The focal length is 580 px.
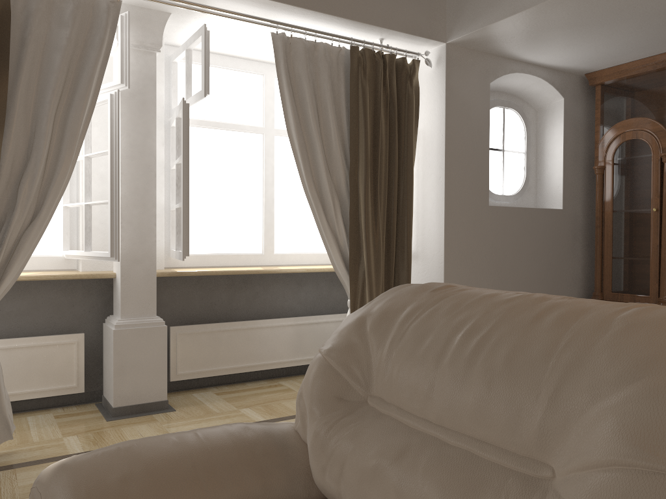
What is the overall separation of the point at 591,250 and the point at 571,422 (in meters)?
4.20

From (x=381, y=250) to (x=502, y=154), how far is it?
4.87 ft

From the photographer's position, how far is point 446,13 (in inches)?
149

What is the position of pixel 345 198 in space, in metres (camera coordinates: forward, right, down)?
(3.62, 0.08, -0.32)

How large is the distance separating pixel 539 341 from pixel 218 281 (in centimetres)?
320

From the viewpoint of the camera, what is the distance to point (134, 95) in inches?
129

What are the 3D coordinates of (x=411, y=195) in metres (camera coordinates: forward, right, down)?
(3.75, 0.51, -0.35)

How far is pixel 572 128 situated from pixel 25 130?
3.77 m

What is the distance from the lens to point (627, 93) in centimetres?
424

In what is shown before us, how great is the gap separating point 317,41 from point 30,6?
171 centimetres

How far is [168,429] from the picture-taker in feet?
9.92

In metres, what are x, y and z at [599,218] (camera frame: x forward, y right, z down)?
(4.41, 2.04, -0.24)

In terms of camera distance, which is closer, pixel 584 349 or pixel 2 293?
pixel 584 349

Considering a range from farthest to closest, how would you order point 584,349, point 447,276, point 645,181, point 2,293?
point 645,181
point 447,276
point 2,293
point 584,349

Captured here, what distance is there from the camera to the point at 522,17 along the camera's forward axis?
11.0 ft

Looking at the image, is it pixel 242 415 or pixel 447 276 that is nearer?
pixel 242 415

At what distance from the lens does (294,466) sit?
4.13ft

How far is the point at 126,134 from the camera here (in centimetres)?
326

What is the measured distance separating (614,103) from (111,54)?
3541mm

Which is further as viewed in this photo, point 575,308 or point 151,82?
point 151,82

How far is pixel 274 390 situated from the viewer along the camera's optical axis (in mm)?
3809

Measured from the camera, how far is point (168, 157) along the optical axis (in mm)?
3862

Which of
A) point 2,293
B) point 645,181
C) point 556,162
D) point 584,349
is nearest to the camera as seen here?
point 584,349
